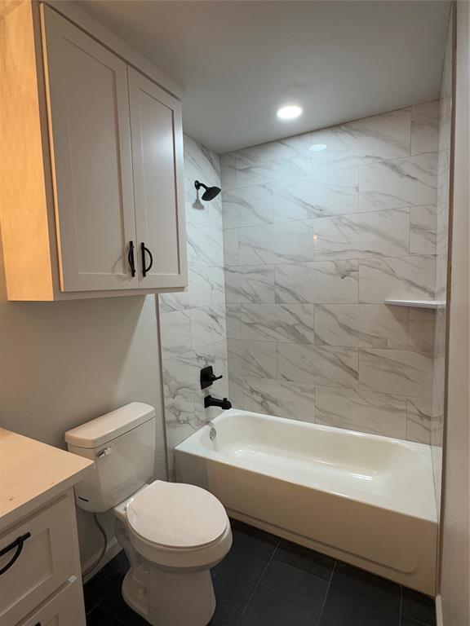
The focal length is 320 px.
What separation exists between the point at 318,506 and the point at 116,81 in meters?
2.15

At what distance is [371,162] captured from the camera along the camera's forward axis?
2.03 m

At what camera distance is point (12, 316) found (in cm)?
125

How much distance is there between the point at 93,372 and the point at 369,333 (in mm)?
1679

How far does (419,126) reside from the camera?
6.17 feet

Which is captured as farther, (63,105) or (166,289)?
(166,289)

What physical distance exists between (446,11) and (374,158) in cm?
82

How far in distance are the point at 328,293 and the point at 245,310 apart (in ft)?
2.17

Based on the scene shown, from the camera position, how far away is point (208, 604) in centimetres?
138

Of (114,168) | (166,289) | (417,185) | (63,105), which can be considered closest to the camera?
(63,105)

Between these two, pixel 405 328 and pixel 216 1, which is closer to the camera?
pixel 216 1

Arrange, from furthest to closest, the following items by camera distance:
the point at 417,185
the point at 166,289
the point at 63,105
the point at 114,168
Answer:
the point at 417,185
the point at 166,289
the point at 114,168
the point at 63,105

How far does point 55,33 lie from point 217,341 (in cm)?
193

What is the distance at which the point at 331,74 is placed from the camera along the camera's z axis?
5.14ft

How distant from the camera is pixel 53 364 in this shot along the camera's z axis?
1389 mm

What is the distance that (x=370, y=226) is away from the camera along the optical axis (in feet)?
6.77

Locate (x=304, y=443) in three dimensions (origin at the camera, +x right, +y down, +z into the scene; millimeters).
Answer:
(511, 960, 2357)

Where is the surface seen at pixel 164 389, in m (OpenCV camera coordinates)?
(-0.44, 0.48, 2.00)

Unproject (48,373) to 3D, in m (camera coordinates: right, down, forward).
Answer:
(-0.79, 0.26, 1.37)

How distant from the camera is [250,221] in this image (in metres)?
2.46

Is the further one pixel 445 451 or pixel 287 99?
pixel 287 99

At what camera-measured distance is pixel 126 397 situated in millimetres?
1746

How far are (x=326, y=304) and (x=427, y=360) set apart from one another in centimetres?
70
